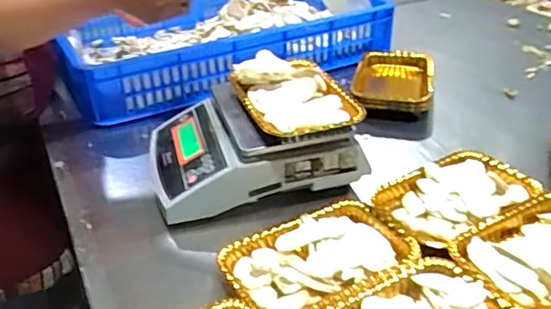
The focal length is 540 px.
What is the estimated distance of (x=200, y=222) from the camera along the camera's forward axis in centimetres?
61.4

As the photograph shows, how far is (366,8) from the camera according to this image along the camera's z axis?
99.2 cm

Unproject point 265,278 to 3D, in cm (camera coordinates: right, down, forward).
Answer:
(-1.0, 12.1, 51.9)

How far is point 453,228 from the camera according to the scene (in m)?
0.595

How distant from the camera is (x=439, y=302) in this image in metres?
0.486

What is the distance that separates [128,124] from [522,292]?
1.930 ft

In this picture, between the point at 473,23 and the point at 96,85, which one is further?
the point at 473,23

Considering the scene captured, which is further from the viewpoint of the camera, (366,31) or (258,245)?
(366,31)

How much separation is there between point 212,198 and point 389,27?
0.592m

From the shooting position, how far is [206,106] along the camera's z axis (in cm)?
73.2

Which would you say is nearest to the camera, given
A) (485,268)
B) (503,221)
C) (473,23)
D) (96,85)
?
(485,268)

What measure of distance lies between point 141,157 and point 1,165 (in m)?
0.213

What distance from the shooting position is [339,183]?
25.69 inches

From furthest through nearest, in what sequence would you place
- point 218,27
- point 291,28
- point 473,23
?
point 473,23 → point 218,27 → point 291,28

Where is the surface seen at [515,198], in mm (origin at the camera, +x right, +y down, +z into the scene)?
(284, 52, 636)

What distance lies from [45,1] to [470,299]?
587mm

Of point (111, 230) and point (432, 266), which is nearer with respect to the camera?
point (432, 266)

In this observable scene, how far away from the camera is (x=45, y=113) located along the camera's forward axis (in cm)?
87.6

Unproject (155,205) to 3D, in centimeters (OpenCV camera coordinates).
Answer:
(-14.3, 6.0, 63.8)

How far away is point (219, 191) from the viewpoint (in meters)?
0.599

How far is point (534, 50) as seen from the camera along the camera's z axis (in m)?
1.037

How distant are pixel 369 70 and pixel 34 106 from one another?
567 millimetres

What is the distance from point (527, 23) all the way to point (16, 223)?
109.5 cm
